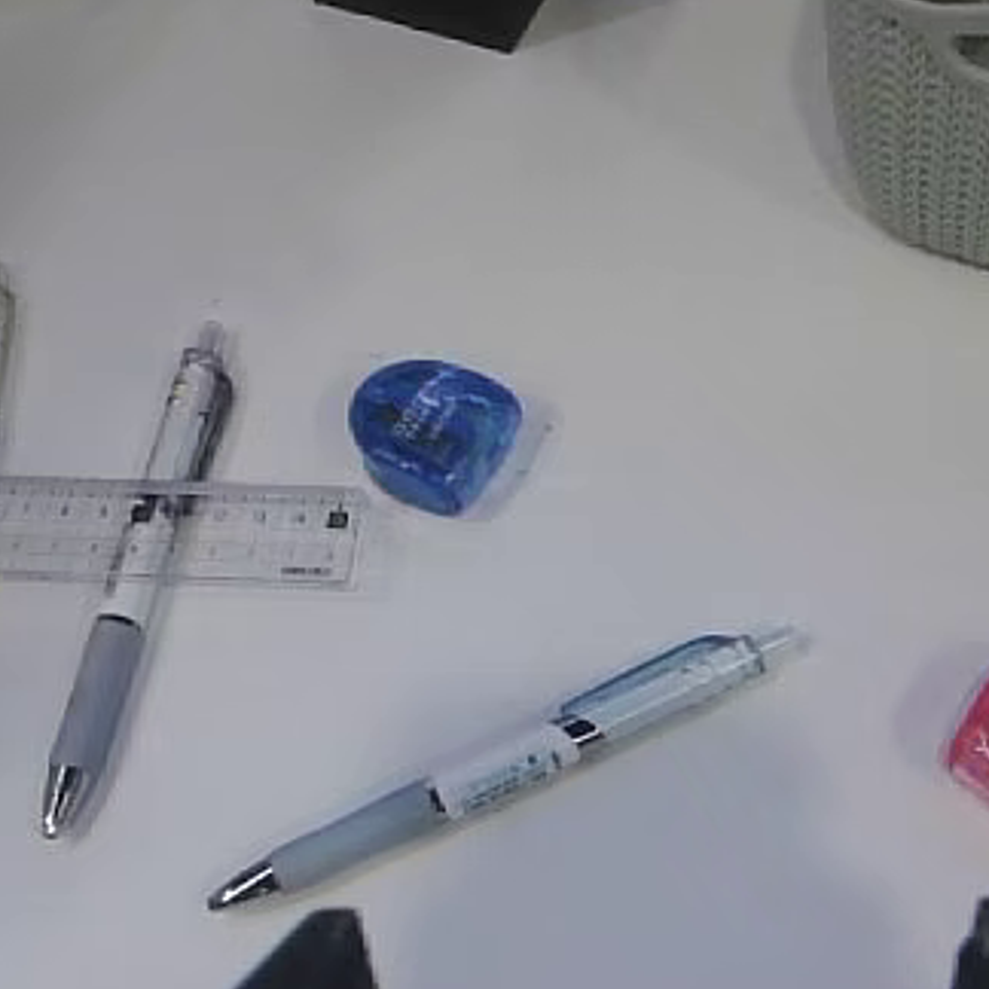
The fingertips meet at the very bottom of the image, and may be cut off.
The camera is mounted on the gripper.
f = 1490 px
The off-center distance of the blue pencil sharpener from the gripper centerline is 5.1 centimeters left.
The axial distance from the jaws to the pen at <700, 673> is 22.0 centimeters.
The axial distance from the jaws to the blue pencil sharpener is 27.2 centimeters.
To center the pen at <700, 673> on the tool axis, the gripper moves 1.5 centimeters right and 8.2 centimeters down.
